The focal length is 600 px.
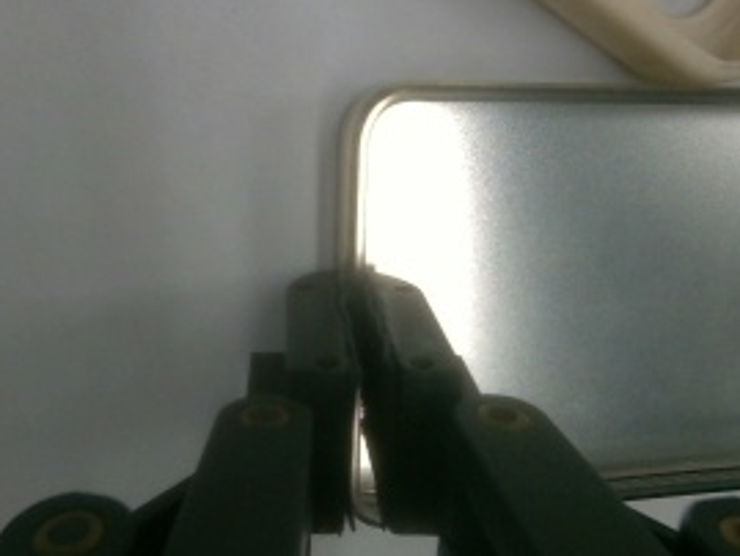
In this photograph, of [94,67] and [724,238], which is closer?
[94,67]

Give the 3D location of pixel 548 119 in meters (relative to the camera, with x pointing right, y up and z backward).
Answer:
(0.032, 0.029, -0.113)

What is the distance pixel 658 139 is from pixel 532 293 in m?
0.04

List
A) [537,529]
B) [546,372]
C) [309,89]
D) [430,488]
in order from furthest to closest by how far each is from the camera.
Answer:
1. [546,372]
2. [309,89]
3. [430,488]
4. [537,529]

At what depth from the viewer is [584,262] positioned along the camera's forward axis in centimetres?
12.2

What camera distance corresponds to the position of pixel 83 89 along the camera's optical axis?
0.291ft

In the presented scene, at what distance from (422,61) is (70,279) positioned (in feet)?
0.23

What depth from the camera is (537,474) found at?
0.06 m

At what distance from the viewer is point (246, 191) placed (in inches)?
3.94

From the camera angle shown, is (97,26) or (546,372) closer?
(97,26)

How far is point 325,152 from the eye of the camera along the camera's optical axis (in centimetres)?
10.2

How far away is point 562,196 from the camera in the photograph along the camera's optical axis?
0.385 ft

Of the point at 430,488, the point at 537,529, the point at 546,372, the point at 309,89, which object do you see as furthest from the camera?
the point at 546,372

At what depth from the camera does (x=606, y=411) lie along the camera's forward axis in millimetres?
132

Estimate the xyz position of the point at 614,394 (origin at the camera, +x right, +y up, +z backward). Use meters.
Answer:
(0.050, -0.024, -0.132)

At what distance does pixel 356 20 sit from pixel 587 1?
38 mm

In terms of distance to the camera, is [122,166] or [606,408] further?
[606,408]

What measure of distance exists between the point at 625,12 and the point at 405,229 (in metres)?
0.05

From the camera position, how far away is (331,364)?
74 mm

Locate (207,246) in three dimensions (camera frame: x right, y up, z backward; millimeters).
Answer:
(-28, 5, -100)

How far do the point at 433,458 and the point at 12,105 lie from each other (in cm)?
8.0

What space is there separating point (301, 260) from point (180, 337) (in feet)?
0.08

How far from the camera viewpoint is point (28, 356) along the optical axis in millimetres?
96
